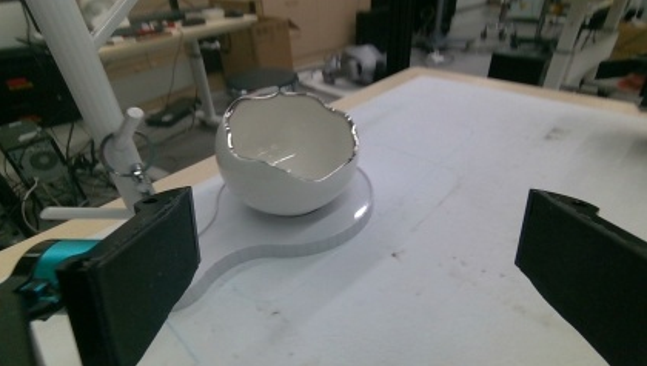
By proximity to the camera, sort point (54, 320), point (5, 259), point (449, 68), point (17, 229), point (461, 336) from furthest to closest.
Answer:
point (449, 68), point (17, 229), point (5, 259), point (54, 320), point (461, 336)

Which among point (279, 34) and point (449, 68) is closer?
point (279, 34)

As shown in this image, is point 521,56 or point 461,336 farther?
point 521,56

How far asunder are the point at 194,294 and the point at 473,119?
47.3cm

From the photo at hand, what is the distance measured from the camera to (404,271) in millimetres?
286

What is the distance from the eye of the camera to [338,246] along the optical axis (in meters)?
0.312

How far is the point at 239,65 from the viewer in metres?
2.338

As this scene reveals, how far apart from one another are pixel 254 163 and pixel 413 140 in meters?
0.285

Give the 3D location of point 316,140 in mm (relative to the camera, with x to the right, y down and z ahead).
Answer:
(-8, -46, 362)

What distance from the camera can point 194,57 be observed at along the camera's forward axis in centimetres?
184.2

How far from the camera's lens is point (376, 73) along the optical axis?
241.8 centimetres

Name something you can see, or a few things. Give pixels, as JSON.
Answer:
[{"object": "bowl", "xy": [290, 163]}]

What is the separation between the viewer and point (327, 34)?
10.039 feet

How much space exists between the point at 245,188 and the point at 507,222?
25.6cm

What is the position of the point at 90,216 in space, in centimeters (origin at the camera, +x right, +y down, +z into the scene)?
(-14.9, 2.1, 21.1)

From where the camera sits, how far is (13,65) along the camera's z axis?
184.5 centimetres

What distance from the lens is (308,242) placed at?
0.301 meters

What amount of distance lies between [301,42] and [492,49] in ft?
6.403
